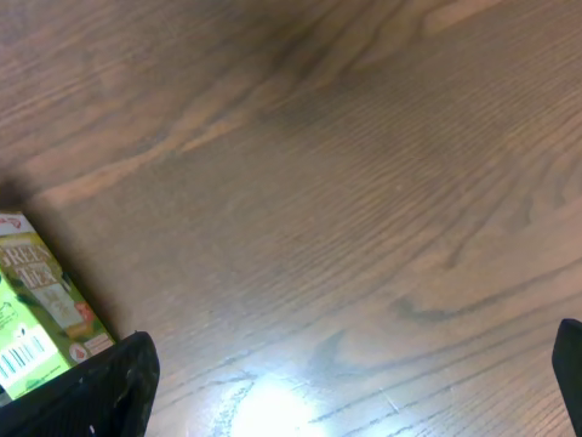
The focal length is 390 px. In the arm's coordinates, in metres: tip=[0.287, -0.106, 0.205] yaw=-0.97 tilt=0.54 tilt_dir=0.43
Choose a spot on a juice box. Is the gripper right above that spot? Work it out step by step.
Juice box: at (33, 329)
Where the gripper would land: (320, 289)
Offset right in the picture: about -0.175 m
Offset up in the picture: about -0.021 m
Picture right, in the arm's axes = (cos(yaw), sin(yaw)) = (cos(-0.97), sin(-0.97)) = (0.565, -0.825)
Picture up, in the arm's axes = (-sin(yaw), cos(yaw)) = (0.825, 0.565)
Move = offset right * picture right + offset up * picture up = -0.175 * (0.565, -0.825) + (-0.021) * (0.825, 0.565) = (-0.116, 0.133) m
New position = tip + move = (0.287, -0.106) + (-0.116, 0.133) = (0.171, 0.027) m
Distance to move = sqrt((-0.116)^2 + 0.133^2) = 0.176 m
Lined up (within 0.02 m)? 0.176 >= 0.02, so no
